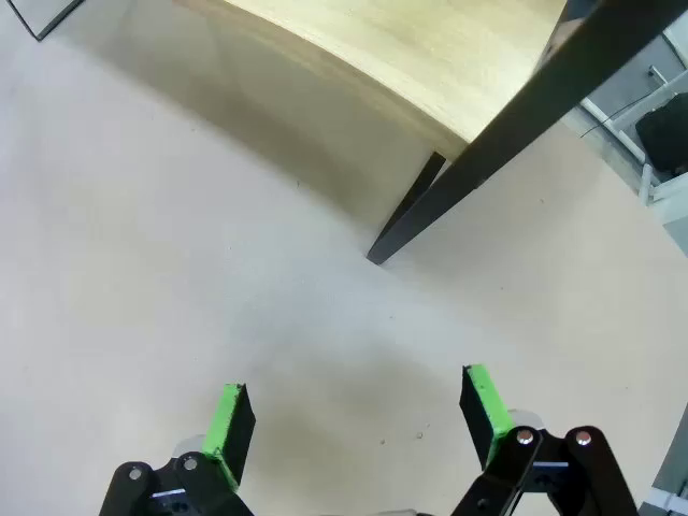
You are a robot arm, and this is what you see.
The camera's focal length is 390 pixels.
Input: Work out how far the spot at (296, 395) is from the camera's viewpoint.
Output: 0.241 metres
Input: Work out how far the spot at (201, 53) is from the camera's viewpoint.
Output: 0.271 metres
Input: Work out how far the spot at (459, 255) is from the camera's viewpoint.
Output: 0.269 metres
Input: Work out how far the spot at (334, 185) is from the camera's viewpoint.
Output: 0.266 metres
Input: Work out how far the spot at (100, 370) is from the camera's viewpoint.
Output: 0.225 metres
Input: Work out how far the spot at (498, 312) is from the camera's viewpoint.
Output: 0.267 metres
